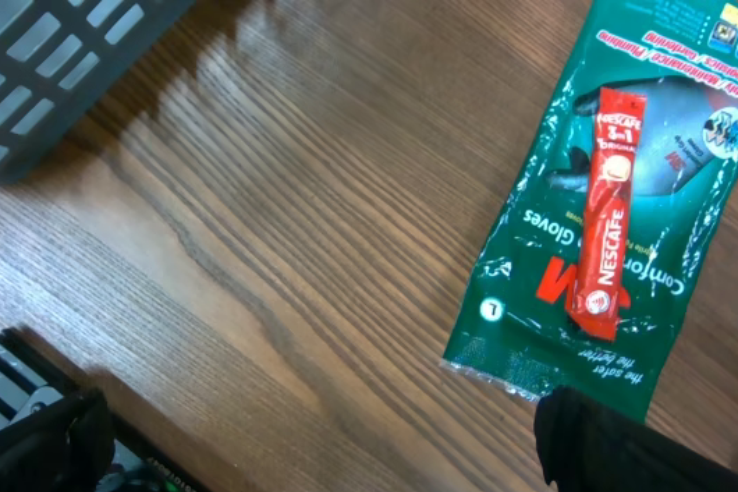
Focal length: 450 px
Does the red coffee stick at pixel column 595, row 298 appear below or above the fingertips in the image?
above

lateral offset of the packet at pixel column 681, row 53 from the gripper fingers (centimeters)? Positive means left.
-22.5

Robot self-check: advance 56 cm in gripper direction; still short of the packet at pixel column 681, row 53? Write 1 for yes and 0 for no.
0

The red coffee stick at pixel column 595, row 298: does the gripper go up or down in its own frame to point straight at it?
down

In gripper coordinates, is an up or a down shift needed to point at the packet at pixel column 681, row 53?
up

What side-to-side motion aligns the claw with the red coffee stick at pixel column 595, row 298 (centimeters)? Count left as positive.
-16.4

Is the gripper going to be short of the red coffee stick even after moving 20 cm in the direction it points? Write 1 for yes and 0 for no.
0

